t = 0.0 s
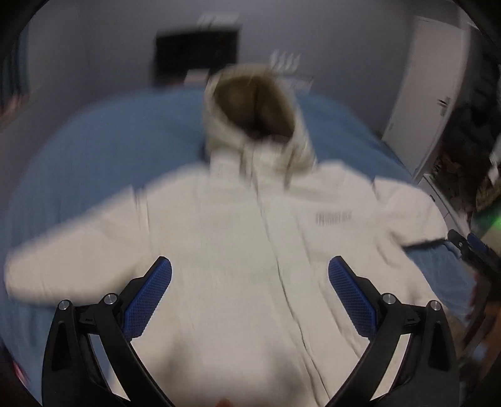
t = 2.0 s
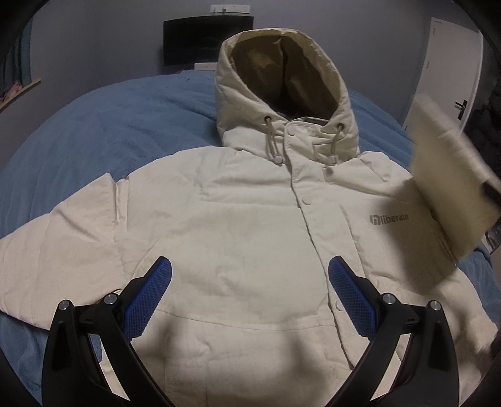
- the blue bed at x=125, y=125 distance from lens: 374 mm
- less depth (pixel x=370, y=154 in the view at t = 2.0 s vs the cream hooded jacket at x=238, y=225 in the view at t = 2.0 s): the cream hooded jacket at x=238, y=225 in the view at t = 2.0 s
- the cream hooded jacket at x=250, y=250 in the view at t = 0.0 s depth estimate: 330 mm
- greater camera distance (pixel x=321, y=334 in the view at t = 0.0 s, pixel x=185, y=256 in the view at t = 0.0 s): pixel x=185, y=256 in the view at t = 0.0 s
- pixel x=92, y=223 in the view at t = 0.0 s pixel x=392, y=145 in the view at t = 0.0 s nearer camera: pixel x=92, y=223 in the view at t = 0.0 s
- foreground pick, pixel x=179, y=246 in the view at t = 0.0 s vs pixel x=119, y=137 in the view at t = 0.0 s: pixel x=179, y=246 in the view at t = 0.0 s
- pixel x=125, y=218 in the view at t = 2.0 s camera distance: 203 mm
